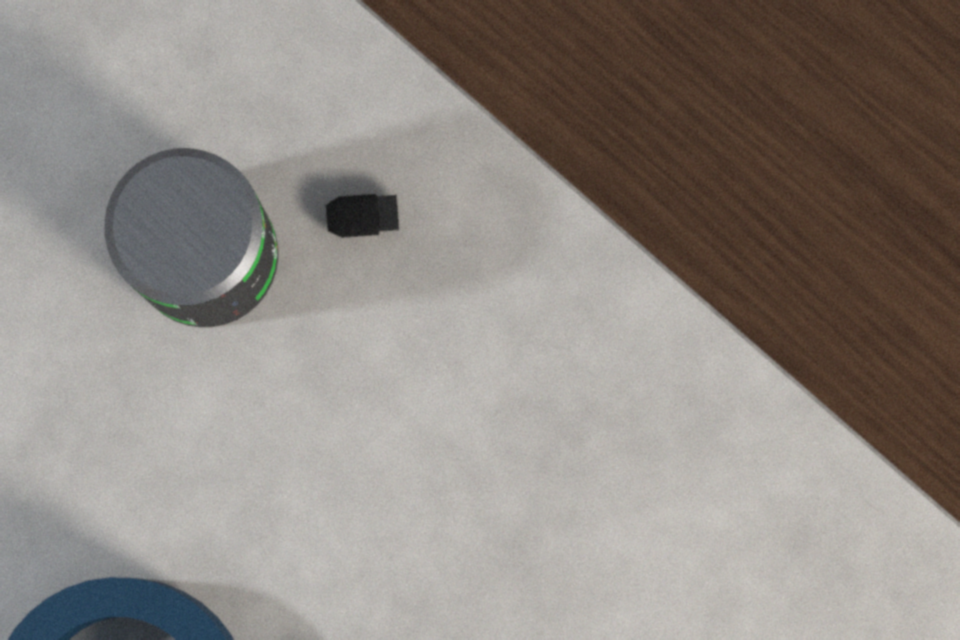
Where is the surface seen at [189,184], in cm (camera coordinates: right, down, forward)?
(-12.1, -5.6, 142.4)

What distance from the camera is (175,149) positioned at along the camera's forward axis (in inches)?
56.25

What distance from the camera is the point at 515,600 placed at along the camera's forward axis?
153.1 centimetres

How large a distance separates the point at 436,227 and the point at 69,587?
232mm

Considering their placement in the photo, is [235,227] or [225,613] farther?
[225,613]

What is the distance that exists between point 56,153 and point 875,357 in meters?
0.87

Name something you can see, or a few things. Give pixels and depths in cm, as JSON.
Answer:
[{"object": "can", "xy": [191, 237], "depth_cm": 142.2}]

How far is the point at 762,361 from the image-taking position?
60.63 inches

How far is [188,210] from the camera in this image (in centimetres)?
142.3

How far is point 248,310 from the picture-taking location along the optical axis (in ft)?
5.01

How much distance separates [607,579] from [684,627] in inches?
1.59

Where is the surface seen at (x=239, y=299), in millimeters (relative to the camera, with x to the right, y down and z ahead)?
(-104, -9, 1473)

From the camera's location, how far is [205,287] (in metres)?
1.42

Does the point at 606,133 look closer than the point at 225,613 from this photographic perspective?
No

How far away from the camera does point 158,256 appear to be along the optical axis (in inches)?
55.96

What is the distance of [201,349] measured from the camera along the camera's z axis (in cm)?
154.1

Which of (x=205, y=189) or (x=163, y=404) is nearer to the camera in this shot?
(x=205, y=189)

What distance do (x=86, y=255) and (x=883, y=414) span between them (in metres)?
0.86
